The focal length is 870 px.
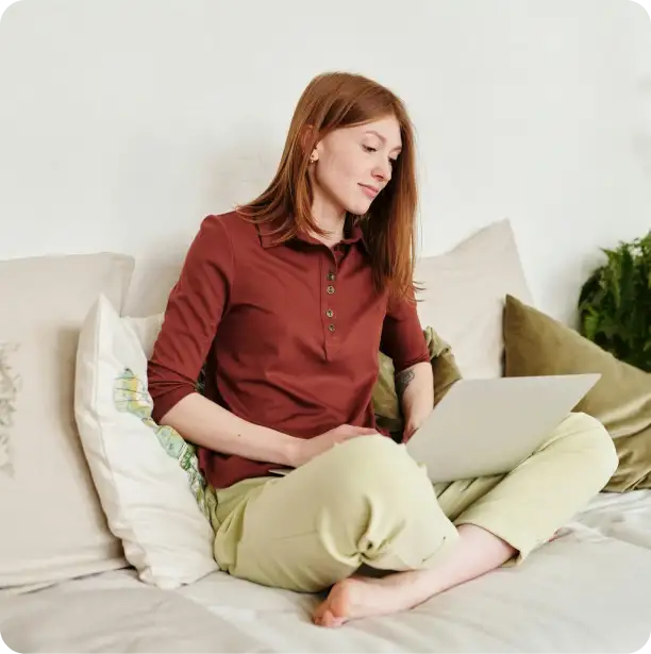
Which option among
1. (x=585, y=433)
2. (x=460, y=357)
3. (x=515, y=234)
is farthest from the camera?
(x=515, y=234)

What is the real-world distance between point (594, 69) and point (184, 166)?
1170 mm

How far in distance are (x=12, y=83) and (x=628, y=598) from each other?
1.12 meters

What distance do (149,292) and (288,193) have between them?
12.5 inches

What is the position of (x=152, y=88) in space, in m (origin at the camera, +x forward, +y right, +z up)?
(1.46, -0.29, 0.40)

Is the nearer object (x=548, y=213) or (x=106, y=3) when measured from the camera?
(x=106, y=3)

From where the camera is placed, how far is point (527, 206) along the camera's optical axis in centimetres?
206

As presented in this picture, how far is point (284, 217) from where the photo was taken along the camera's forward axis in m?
1.33

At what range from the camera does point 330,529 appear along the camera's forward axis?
3.14 feet

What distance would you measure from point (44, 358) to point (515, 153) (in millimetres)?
1297

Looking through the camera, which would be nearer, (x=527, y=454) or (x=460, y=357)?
(x=527, y=454)

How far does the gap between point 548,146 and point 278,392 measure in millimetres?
1154

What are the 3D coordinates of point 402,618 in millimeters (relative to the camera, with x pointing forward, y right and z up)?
(972, 86, -326)

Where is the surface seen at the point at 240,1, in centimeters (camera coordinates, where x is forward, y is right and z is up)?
(156, -15, 58)

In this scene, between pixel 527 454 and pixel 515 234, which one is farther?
pixel 515 234

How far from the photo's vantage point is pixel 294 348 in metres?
1.28

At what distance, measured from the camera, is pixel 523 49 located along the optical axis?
6.64ft

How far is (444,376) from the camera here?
1533mm

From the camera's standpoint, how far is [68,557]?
106 cm

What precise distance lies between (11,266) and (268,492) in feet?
1.67

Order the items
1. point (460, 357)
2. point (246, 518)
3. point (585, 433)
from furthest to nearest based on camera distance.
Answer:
point (460, 357)
point (585, 433)
point (246, 518)

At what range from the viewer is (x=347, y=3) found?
1.72 meters

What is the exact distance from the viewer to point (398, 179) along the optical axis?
1401 millimetres
